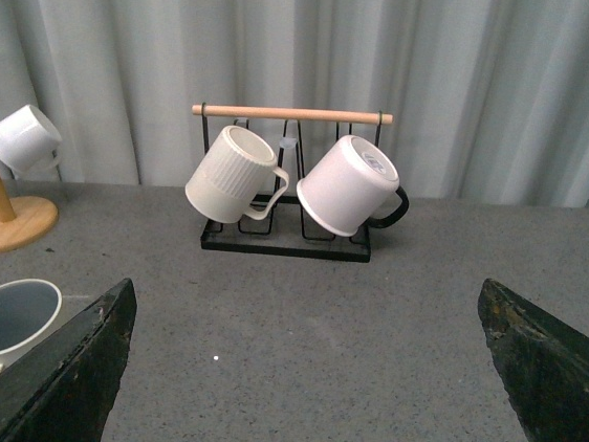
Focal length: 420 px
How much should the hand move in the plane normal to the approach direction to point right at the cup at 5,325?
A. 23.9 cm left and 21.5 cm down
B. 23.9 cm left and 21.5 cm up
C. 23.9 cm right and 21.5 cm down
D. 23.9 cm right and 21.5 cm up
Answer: A
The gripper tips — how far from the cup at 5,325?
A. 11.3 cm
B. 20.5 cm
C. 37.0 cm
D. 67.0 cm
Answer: C
